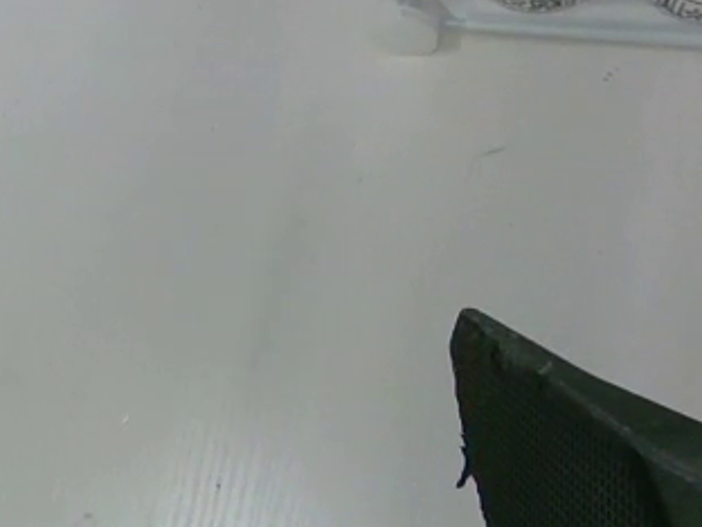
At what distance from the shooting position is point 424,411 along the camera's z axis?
1.305ft

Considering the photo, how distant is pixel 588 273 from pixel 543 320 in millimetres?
28

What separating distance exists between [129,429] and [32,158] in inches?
6.61

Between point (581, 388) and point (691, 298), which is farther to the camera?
point (691, 298)

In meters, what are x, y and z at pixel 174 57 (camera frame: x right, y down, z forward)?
(-0.099, -0.115, 0.479)

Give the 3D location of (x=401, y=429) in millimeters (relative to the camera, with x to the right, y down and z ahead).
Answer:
(21, 72, 398)

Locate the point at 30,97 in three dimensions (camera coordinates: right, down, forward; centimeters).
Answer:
(-18.8, -9.7, 49.2)

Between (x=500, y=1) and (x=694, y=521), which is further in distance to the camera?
(x=500, y=1)

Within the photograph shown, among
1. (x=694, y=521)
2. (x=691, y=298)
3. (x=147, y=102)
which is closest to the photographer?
(x=694, y=521)

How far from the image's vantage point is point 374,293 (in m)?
0.417

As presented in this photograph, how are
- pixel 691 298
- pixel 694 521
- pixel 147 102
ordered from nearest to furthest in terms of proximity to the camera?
pixel 694 521, pixel 691 298, pixel 147 102

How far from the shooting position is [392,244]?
1.387ft

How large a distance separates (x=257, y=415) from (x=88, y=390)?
90 millimetres

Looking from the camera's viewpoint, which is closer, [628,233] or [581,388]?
[581,388]

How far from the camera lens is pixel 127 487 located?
0.413 metres

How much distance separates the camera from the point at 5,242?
0.467 meters

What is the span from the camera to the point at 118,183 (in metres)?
0.463

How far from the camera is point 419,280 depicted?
16.35 inches

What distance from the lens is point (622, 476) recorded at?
0.309 feet

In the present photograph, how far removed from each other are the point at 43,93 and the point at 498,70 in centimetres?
25.5

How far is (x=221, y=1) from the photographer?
0.483m

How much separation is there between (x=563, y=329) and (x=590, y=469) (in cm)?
30.3

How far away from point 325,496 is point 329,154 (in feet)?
0.537
